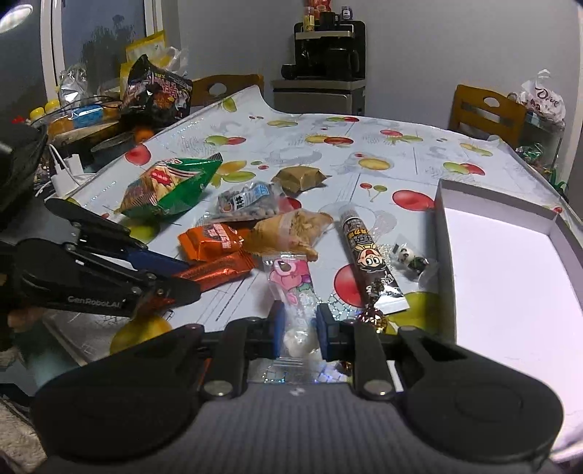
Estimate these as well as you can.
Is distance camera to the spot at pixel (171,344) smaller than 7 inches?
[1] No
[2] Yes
2

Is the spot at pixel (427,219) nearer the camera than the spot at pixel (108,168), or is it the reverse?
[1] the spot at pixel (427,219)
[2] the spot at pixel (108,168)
1

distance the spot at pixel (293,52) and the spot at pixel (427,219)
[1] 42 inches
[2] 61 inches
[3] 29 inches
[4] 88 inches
2

